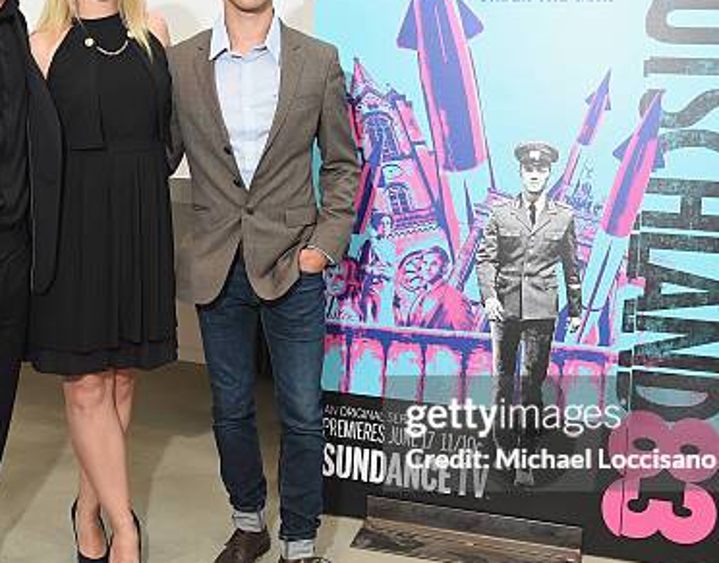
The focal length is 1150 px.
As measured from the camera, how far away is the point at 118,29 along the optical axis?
2528 mm

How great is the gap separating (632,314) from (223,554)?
3.95ft

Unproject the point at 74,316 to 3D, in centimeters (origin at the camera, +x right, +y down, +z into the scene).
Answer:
(-62, 8, 249)

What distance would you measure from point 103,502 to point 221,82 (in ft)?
3.38

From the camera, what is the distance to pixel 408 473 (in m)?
3.22

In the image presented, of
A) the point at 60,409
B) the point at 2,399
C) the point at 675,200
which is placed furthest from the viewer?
the point at 60,409

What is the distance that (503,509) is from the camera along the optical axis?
125 inches

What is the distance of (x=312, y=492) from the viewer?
2.79 metres

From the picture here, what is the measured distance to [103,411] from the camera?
267cm

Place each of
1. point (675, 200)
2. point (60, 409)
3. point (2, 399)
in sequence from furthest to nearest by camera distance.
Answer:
1. point (60, 409)
2. point (675, 200)
3. point (2, 399)

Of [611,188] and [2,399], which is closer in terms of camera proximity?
[2,399]

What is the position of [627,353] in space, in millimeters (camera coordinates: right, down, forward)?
(686, 184, 3024)

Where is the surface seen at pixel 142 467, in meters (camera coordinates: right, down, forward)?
(-0.68, 0.58, 3.60)

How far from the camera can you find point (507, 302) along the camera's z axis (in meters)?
3.06

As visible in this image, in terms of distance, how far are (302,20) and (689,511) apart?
2282 millimetres

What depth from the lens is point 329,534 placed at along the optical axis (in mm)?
3148

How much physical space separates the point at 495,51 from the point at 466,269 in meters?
0.57

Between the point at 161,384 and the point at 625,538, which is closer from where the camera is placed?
the point at 625,538

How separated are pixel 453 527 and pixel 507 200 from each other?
0.90m

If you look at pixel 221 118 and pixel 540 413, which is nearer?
pixel 221 118

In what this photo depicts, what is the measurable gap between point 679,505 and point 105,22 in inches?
74.1

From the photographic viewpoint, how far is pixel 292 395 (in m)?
2.76

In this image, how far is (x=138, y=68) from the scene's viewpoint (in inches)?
99.5
